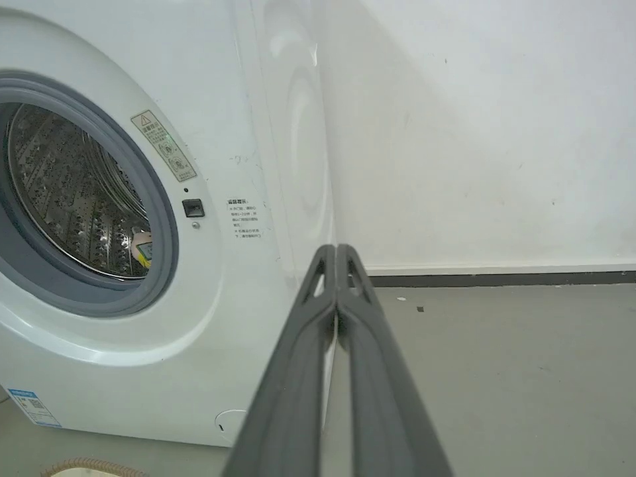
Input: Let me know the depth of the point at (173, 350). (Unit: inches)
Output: 19.2 in from the camera.
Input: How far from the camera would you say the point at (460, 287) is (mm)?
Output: The depth is 932 mm.
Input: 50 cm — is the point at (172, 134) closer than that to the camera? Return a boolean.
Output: true
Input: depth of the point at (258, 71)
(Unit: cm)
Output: It's roughly 31.8 cm from the lens.
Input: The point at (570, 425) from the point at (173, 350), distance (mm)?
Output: Around 695 mm, point to point.
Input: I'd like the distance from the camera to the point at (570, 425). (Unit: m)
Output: Approximately 0.560 m.
